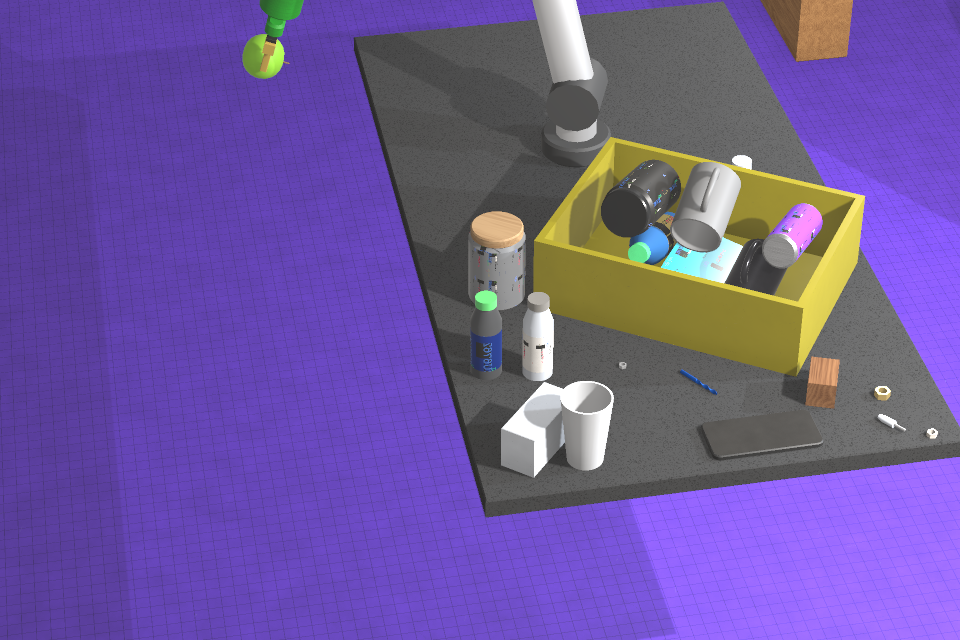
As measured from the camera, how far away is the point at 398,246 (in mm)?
4616

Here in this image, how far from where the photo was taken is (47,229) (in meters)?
4.67

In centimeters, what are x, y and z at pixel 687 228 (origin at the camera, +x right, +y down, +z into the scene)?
(30.5, -13.5, 334.9)

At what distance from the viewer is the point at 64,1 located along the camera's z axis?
543.0 cm

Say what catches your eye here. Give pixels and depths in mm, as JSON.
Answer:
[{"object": "bottle", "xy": [486, 337], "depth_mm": 3136}]

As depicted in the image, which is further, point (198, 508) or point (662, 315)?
point (198, 508)

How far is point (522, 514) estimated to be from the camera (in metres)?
3.97

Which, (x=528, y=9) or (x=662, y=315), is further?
(x=528, y=9)

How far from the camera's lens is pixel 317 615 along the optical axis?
3.77 meters

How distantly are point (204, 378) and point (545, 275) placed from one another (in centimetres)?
118.9

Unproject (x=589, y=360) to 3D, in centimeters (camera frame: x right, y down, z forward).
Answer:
(15.5, 5.7, 321.7)

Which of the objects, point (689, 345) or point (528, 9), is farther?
point (528, 9)

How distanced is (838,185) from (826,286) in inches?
62.98

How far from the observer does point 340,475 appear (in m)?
4.05

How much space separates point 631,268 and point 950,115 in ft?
6.64

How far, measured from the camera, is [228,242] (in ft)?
15.19

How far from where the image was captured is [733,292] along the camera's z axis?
10.326 ft

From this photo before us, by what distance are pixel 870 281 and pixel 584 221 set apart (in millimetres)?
433
